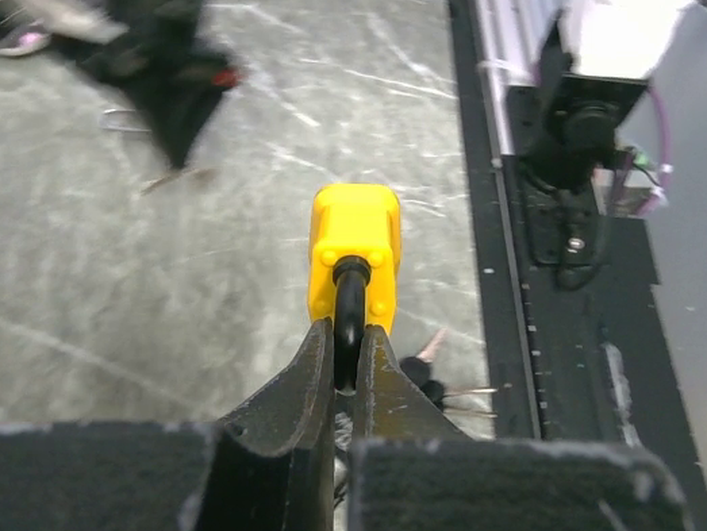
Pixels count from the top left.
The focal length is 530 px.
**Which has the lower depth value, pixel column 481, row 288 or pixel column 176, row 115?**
Pixel column 176, row 115.

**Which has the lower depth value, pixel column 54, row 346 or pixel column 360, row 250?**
Pixel column 360, row 250.

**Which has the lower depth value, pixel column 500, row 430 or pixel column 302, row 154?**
Pixel column 500, row 430.

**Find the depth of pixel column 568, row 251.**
17.4 inches.

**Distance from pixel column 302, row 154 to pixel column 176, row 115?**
5.9 inches.

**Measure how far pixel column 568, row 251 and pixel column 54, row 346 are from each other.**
16.3 inches.

